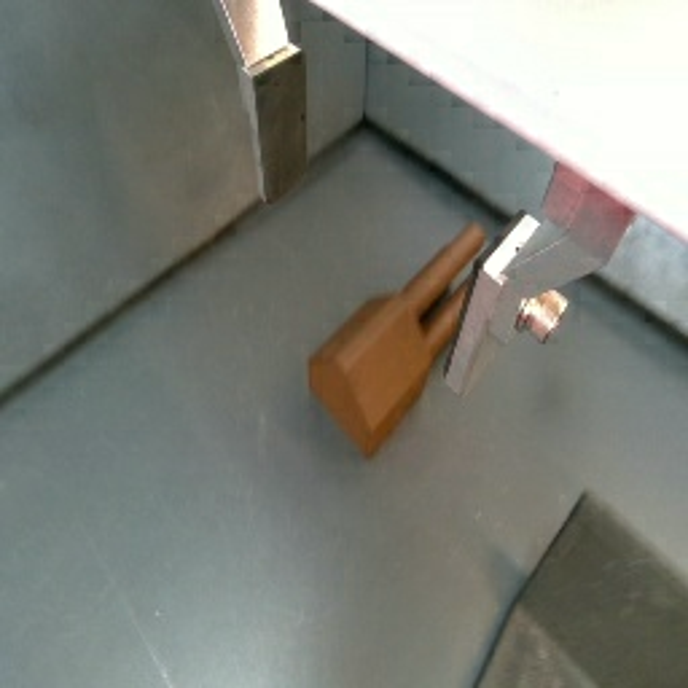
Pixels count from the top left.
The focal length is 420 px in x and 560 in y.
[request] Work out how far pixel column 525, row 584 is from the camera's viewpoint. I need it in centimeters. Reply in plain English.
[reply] Pixel column 525, row 584 has a depth from the camera of 16.7 centimeters.
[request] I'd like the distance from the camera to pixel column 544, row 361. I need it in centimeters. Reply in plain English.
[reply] Pixel column 544, row 361 sits 21.8 centimeters from the camera.
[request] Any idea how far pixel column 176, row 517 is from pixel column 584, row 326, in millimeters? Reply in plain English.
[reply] The Euclidean distance from pixel column 176, row 517 to pixel column 584, row 326 measures 220 millimeters.
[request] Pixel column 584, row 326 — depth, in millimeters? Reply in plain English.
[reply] The camera is separated from pixel column 584, row 326 by 230 millimeters.
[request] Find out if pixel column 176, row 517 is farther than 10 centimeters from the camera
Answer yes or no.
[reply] Yes.
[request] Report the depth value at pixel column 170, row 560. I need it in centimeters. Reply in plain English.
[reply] Pixel column 170, row 560 appears at a camera distance of 16.7 centimeters.
